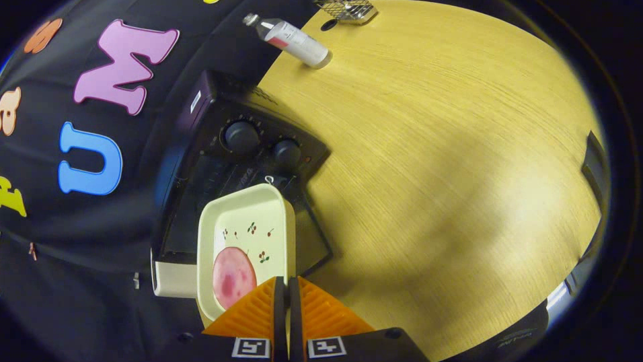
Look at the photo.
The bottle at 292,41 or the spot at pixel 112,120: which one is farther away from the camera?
It would be the spot at pixel 112,120.
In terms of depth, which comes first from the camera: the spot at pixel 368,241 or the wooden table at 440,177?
The wooden table at 440,177 is in front.
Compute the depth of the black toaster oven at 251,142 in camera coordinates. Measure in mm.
About 224 mm from the camera.
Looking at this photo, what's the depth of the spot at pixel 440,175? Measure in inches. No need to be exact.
Roughly 8 in from the viewpoint.
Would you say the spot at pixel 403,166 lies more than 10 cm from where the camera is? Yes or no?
Yes.
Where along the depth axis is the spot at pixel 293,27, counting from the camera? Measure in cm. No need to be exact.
31 cm from the camera.
